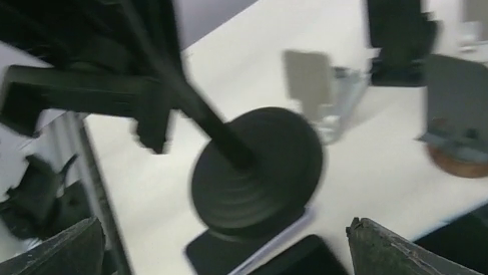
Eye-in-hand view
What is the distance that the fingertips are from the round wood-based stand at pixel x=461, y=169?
37.1 centimeters.
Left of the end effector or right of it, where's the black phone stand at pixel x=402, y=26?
Right.
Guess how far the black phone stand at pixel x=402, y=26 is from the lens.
49.9 centimeters.
